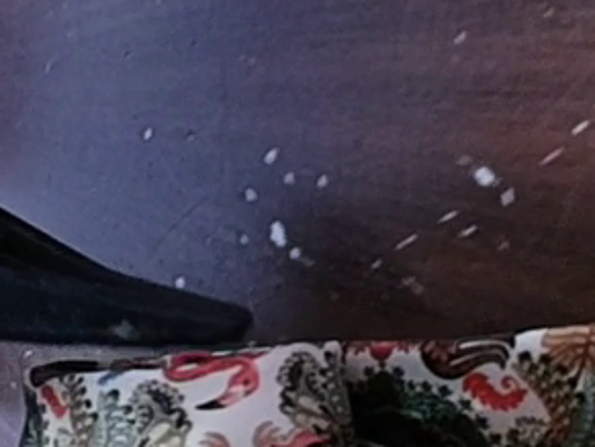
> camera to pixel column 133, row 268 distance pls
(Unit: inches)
I'd say 7.3 inches.
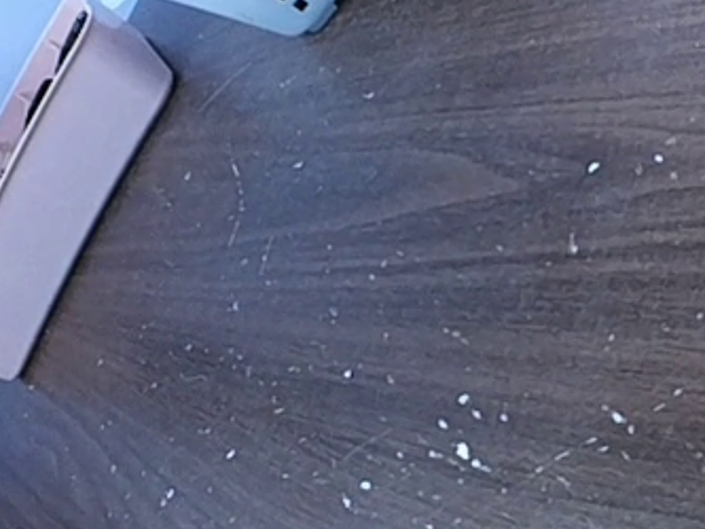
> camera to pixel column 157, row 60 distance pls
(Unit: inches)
I'd say 20.4 inches.
